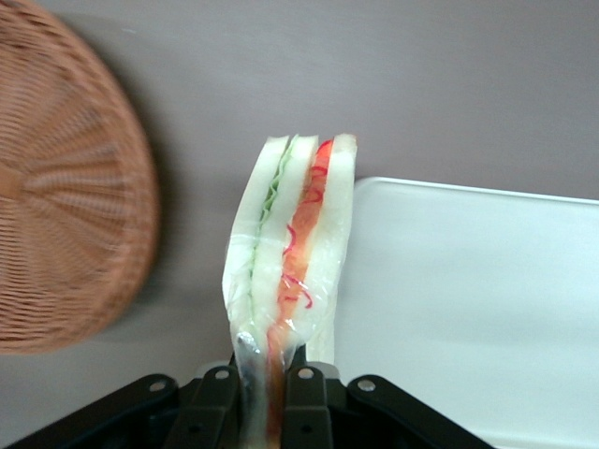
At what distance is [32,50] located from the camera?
278 mm

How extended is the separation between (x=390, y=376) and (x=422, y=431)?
0.977ft

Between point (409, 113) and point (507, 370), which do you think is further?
point (507, 370)

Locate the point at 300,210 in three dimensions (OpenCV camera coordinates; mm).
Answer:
(-1, -8, 155)

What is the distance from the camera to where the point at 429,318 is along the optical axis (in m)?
0.34

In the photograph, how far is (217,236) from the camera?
331mm

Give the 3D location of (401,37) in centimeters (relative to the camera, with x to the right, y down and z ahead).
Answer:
(7.8, -14.9, 28.1)

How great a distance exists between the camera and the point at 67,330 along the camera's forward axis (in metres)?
0.31

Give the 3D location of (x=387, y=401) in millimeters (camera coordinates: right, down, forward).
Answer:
(24, 48, 101)

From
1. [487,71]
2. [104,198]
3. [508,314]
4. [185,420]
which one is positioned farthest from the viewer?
[508,314]

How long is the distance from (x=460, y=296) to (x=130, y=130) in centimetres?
30.9

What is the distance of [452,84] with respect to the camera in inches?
11.36

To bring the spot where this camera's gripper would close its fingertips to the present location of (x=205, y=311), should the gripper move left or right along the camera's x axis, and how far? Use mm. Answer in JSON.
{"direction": "left", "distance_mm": 82}

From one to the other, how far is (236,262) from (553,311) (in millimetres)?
329

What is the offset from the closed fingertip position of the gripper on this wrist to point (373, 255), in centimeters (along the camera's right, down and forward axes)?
(7.7, -2.8, 16.6)

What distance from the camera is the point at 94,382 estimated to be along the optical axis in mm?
384

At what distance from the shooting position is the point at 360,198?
12.42 inches

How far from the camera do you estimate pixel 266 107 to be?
0.982 ft

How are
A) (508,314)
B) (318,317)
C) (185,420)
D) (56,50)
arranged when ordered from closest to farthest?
(185,420) < (318,317) < (56,50) < (508,314)

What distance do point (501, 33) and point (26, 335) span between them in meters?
0.47

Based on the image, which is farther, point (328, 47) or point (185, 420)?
point (328, 47)

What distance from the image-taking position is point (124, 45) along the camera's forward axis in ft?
0.95

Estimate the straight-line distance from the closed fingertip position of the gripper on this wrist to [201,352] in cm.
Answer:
23.4

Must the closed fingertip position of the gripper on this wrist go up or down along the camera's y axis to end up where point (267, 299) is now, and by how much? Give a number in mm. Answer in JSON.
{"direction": "up", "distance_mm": 26}

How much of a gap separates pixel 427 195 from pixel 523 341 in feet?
0.58

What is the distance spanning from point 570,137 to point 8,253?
49.8 cm

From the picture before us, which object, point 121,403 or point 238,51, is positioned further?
point 238,51
